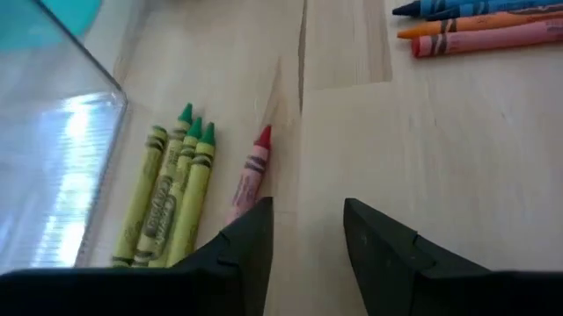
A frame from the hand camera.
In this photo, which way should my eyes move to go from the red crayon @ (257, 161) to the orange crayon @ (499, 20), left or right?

right

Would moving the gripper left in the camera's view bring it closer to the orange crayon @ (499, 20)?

no

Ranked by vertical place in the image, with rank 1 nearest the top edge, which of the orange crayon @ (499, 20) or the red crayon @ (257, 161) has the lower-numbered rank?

the orange crayon

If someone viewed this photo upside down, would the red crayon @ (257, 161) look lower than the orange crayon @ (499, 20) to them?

no

